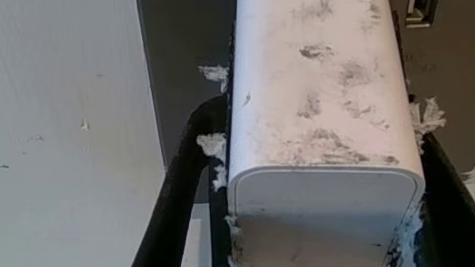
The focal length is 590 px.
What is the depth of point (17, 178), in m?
0.16
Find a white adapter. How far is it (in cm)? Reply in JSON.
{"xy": [323, 145], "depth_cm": 8.6}
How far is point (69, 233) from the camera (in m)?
0.18
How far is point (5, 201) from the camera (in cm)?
16.5
